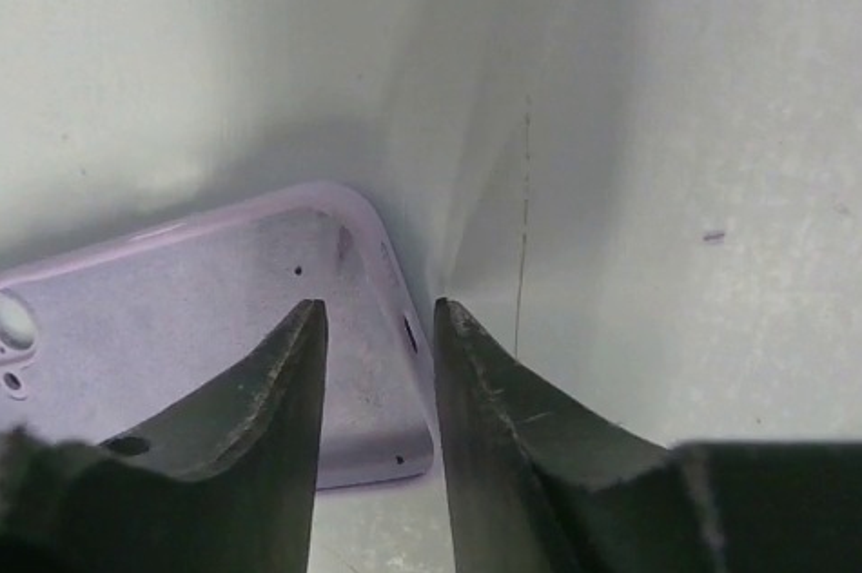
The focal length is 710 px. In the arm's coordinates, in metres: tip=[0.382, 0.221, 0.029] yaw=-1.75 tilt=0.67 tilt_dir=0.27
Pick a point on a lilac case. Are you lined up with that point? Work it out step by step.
Lilac case: pixel (144, 314)
Going straight down, the gripper lands at: (392, 269)
Error right in the image ≈ -0.071 m
Error up in the image ≈ -0.021 m
Image right, in the arm's axes = (cos(yaw), sin(yaw)) = (cos(-1.75), sin(-1.75)) = (-0.178, -0.984)
Image up, in the arm's axes = (-sin(yaw), cos(yaw)) = (0.984, -0.178)
Move = error right × image right + error up × image up = -0.071 × (-0.178, -0.984) + (-0.021) × (0.984, -0.178) = (-0.008, 0.074) m
Target = tip + move = (0.382, 0.221) + (-0.008, 0.074) = (0.374, 0.295) m
Distance to move = √((-0.008)² + 0.074²) = 0.074 m
Lined up (within 0.02 m)? 0.074 ≥ 0.02, so no
